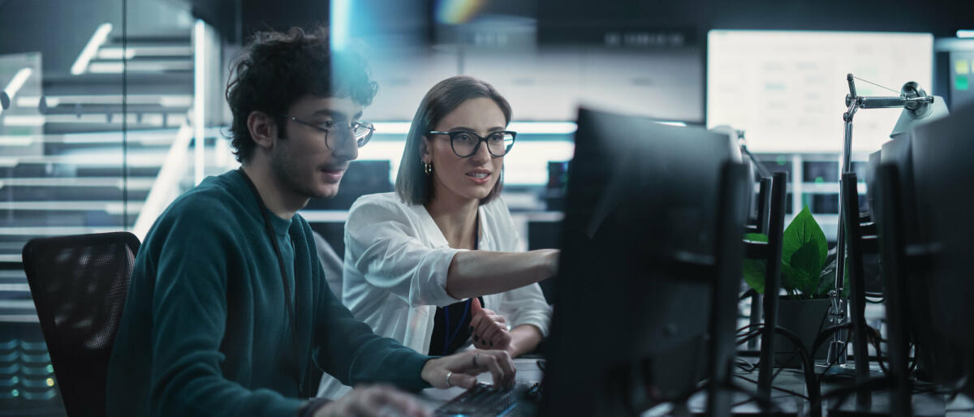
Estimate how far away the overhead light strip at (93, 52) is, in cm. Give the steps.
Edges: (109, 23), (74, 75)
Actual span ~ 32.6 cm
Span in the image = sqrt((109 - 74)**2 + (75 - 23)**2) = 63 px
Focal length ~ 680 px
Distance from the camera = focal length * actual span / span in the image = 680 * 32.6 / 63 = 351.9 cm
